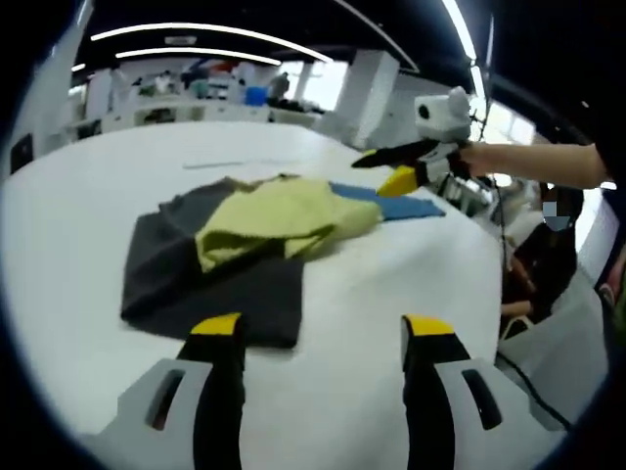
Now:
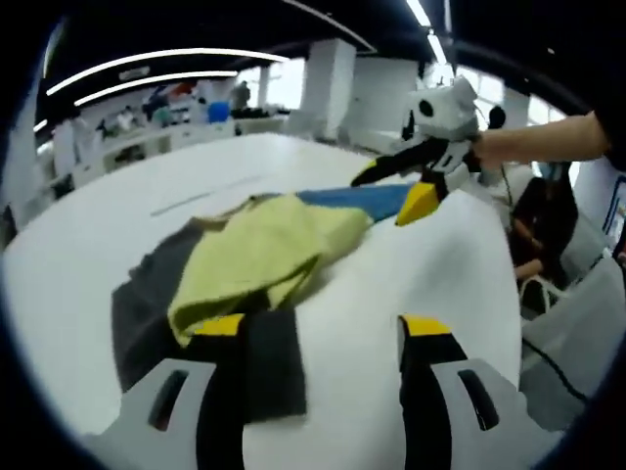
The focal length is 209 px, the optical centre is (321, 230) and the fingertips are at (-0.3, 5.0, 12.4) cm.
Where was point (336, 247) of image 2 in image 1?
[350, 226]
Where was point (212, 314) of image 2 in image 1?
[236, 247]
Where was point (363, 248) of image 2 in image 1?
[372, 236]
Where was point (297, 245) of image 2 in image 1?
[319, 214]
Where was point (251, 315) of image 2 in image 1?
[266, 260]
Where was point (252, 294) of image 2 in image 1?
[273, 240]
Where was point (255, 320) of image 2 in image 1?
[270, 263]
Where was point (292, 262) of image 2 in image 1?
[313, 225]
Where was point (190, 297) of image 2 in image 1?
[220, 228]
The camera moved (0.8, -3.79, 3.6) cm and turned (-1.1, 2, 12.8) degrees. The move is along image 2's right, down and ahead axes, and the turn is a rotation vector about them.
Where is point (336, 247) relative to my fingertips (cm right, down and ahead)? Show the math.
Match in image 1: (350, 226)
Lens distortion: small
Without the rotation = (350, 226) rotated by (1.1, -2, -12.8) degrees = (341, 217)
Disparity in y = 217 - 247 = -30 px
Pixels from centre = 217 - 230 = -13 px
Depth = (focal length * move down - pixels from centre * move ahead) / disparity = (209 * (-3.79) - (-13) * 3.6) / (-30) = (-792.11 - (-46.8)) / (-30) = -745.31 / (-30) = 24.8 cm
Right of the camera = (x - centre x) * depth / focal length = (336 - 321) * 24.8 / 209 = 1.8 cm
Down from the camera = (y - centre y) * depth / focal length = (247 - 230) * 24.8 / 209 = 2.0 cm
From the fingertips = (right, down, depth) - fingertips = (1.8, 2.0, 24.8) - (-0.3, 5.0, 12.4) = (2.1, -3.0, 12.4) cm
Between the fingers? no
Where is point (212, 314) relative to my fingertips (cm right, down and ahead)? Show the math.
Match in image 1: (236, 247)
Lens distortion: too large to triangulate
Depth by eye: about 14.4 cm
Right of the camera: about -8.9 cm
Down from the camera: about 6.9 cm
From the fingertips = (right, down, depth) - fingertips = (-8.9, 6.9, 14.4) - (-0.3, 5.0, 12.4) = (-8.6, 1.9, 2.0) cm
Between the fingers? no
